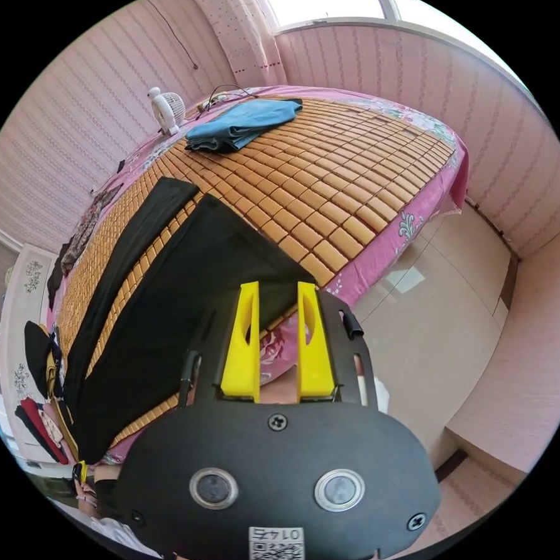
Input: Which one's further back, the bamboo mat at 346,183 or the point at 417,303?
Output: the point at 417,303
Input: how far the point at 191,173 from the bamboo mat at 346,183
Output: 33.5cm
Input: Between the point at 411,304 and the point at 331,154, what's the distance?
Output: 62.4cm
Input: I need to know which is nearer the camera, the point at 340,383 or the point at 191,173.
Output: the point at 340,383
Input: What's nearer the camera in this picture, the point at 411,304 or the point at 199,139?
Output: the point at 199,139
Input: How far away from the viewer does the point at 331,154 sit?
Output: 22.9cm
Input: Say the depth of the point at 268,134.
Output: 30.2cm
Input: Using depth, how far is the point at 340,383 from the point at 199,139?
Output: 51.4cm
